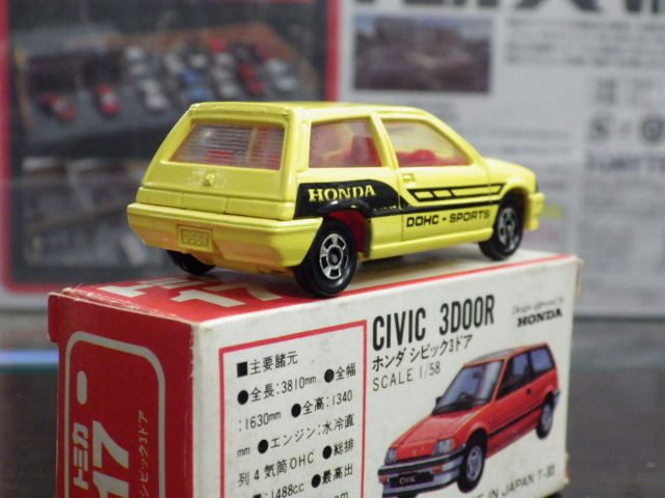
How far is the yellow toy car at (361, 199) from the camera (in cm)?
16.8
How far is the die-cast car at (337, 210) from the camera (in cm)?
16.8
